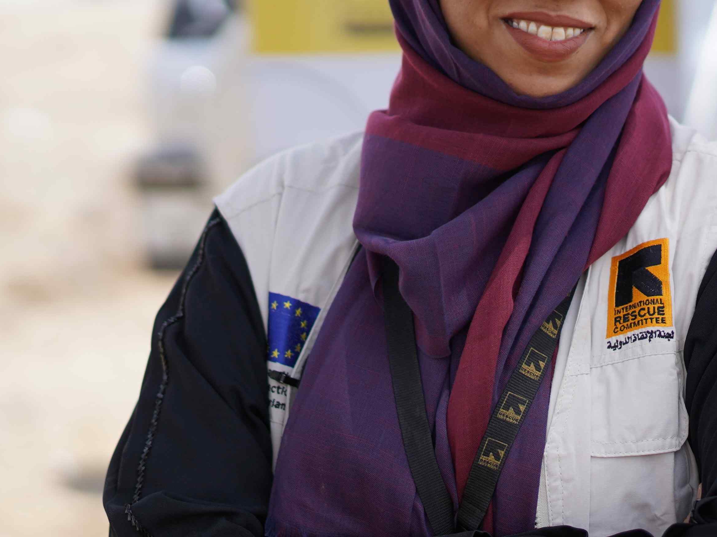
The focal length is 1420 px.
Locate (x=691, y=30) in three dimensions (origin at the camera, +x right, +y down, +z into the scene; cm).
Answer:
(118, -84, 491)

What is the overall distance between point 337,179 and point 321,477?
341 mm

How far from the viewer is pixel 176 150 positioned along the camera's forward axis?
791 cm

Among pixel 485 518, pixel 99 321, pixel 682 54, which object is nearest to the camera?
pixel 485 518

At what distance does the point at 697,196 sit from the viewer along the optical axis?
1464 mm

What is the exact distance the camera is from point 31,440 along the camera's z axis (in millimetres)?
6610

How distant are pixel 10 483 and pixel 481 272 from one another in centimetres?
485

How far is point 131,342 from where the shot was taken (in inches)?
338

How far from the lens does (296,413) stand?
1.45m

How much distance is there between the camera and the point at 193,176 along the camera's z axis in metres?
7.96

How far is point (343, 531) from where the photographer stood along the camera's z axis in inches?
56.2

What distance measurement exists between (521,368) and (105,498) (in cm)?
46

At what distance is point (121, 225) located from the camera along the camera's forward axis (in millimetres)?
11055

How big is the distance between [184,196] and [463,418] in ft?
23.1

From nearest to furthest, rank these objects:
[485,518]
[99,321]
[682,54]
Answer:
[485,518]
[682,54]
[99,321]

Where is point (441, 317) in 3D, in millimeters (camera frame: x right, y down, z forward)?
(83, 49, 1416)

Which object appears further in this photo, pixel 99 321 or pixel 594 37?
pixel 99 321

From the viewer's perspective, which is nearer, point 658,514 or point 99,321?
point 658,514

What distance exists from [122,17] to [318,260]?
55.9ft

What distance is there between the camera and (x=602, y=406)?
1.40 meters

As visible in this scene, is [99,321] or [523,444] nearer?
[523,444]

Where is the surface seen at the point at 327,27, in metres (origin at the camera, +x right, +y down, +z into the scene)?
(-0.09, -0.74, 4.29)

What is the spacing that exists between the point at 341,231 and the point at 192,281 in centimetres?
17
